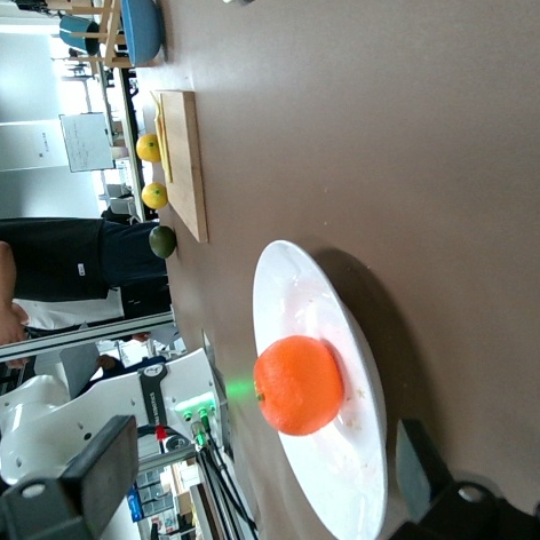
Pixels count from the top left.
For the white plate near [339, 462], give the up-or-down offset from the gripper's boresight in the wrist image. Report lengths in centimetres.
Down by 11.4cm

Is the orange near [299, 384] less than 7cm away from the gripper tips or not? Yes or no?
No

Which way, and how far, should the hand shift sideways to be centered on the white plate near [339, 462]? Report lengths in centimetres.
Right by 4.3cm

How much farther forward along the gripper's axis is the white plate near [339, 462] than the fingertips? Report lengths in centimetres.
17.0cm

